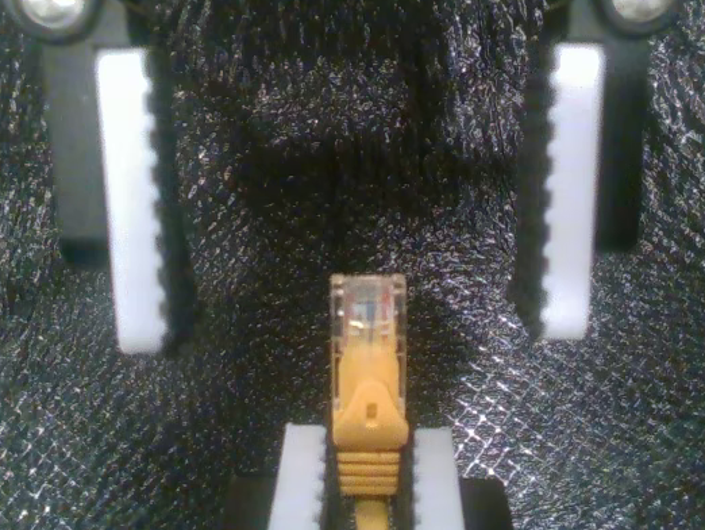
the camera and pixel column 446, row 262 less than 17 cm apart?
A: No
B: Yes
A

Could you check if pixel column 657, row 134 is closer to the camera than 30 cm?
A: No
B: Yes
A

Between pixel column 624, row 318 and pixel column 446, row 262, how far is it?
A: 9 cm
B: 6 cm
A

how far pixel column 657, row 134 from pixel column 517, row 518
A: 4 cm
B: 9 cm
C: 20 cm
C

is pixel column 517, row 518 closer than 80 cm to the camera
A: Yes
B: No
A

Give me the range from the camera to pixel column 38, row 184.
A: 42 cm
B: 22 cm
A

Find the depth of pixel column 426, row 30.
A: 62 cm
B: 19 cm
C: 42 cm
D: 28 cm
C

What's the camera depth reading for pixel column 624, row 318?
A: 27 cm
B: 40 cm
B

